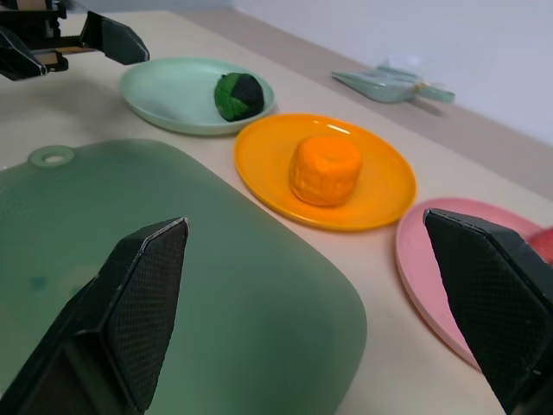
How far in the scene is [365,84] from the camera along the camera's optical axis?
584mm

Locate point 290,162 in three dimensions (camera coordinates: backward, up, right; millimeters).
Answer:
(-347, 45, 19)

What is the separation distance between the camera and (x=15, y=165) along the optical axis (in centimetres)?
30.9

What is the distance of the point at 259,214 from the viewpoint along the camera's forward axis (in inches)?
12.32

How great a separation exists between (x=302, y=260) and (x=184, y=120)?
0.242m

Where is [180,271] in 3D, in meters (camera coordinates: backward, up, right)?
(-0.093, -0.018, -0.025)

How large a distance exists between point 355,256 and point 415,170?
7.43 inches

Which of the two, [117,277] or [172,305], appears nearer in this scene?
[117,277]

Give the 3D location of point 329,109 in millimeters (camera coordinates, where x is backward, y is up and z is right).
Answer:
(-524, 150, 88)

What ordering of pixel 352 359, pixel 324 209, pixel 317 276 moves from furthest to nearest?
pixel 324 209
pixel 317 276
pixel 352 359

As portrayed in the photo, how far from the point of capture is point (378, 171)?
15.39 inches

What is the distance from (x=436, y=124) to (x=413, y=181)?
24.1 centimetres

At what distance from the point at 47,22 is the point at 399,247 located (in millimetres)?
361

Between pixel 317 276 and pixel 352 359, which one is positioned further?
pixel 317 276

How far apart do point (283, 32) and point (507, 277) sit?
81.5 centimetres

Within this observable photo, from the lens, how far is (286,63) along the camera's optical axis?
0.656 metres

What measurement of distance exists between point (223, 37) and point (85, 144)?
0.473 metres

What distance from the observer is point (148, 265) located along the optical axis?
73 mm

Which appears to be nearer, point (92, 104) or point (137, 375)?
point (137, 375)

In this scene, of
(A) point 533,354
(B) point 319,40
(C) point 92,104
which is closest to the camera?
(A) point 533,354

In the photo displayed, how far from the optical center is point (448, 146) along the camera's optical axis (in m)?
0.498

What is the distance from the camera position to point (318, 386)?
20.7cm

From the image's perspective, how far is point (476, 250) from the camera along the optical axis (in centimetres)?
7.6
